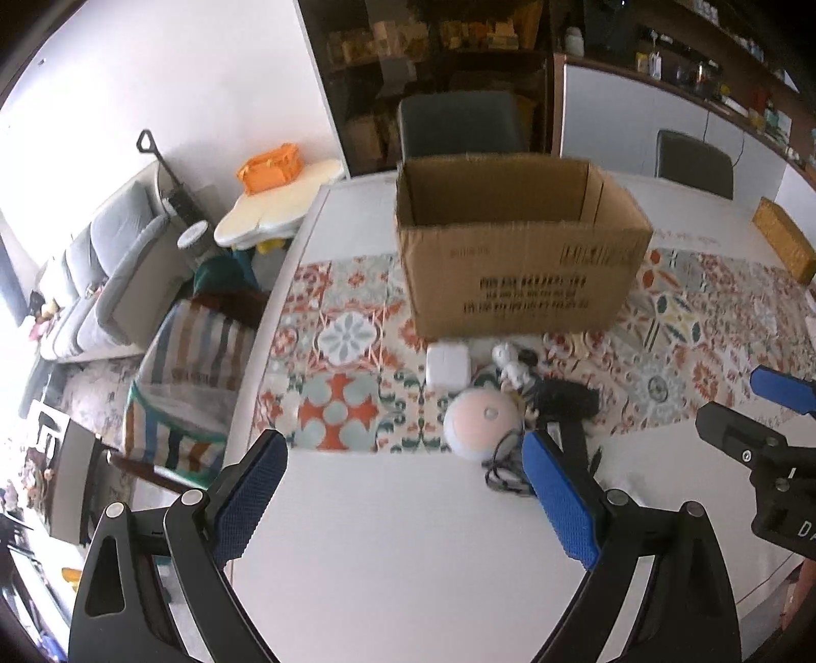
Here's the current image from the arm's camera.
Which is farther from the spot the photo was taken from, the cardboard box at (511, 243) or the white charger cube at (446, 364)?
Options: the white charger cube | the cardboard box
the white charger cube
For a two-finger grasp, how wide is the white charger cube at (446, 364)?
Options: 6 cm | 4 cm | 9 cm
4 cm
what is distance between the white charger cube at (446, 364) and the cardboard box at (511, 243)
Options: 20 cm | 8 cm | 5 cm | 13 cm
13 cm
